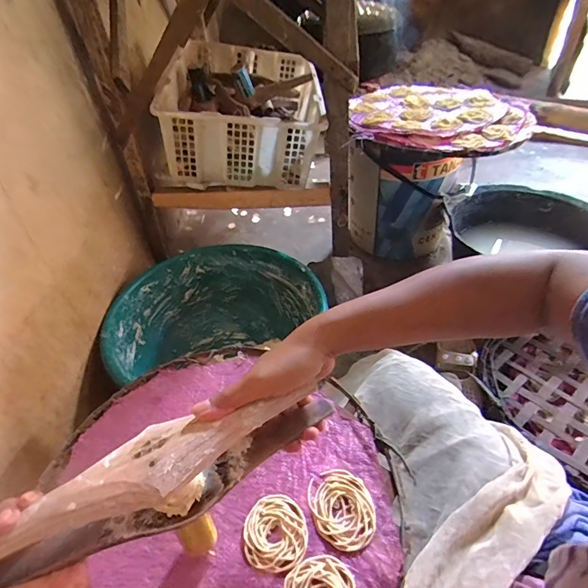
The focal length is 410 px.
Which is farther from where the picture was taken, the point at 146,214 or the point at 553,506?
the point at 146,214

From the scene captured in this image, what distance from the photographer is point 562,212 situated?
114.3 centimetres

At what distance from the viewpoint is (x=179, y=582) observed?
407 millimetres

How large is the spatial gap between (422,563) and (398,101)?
0.979 metres

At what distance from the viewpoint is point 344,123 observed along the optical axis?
89.2 cm

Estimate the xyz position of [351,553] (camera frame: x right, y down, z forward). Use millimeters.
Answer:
(58, 261, 415)

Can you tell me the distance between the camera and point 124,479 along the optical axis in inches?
12.65

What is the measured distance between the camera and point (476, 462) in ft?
1.749

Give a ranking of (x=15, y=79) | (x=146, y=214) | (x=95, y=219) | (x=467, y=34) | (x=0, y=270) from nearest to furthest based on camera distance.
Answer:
(x=0, y=270) → (x=15, y=79) → (x=95, y=219) → (x=146, y=214) → (x=467, y=34)

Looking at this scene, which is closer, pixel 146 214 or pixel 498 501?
pixel 498 501

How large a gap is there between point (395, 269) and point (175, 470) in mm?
952

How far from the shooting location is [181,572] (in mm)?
414

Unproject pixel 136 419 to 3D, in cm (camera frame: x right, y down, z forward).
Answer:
(-20.8, 16.5, 54.4)

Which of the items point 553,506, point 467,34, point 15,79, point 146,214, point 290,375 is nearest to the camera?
point 290,375

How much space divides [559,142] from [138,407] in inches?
71.53

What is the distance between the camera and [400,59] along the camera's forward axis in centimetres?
224.7

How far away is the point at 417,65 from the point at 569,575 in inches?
107.00

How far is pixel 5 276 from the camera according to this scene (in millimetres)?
579

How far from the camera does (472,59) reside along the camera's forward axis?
234.4 centimetres

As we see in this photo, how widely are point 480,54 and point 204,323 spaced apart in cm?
226.8

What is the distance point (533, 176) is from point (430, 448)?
1.483m

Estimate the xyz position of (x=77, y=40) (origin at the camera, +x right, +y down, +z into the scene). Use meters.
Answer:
(-0.420, -0.491, 0.800)

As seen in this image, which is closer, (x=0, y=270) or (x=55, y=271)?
(x=0, y=270)
